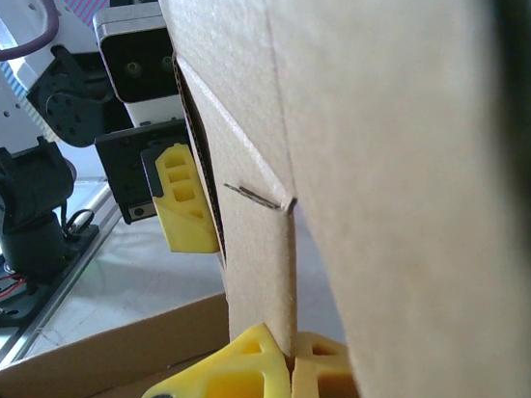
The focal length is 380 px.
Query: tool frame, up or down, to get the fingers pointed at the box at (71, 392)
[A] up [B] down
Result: [B]
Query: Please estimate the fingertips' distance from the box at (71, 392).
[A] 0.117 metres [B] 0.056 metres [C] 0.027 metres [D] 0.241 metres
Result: [D]
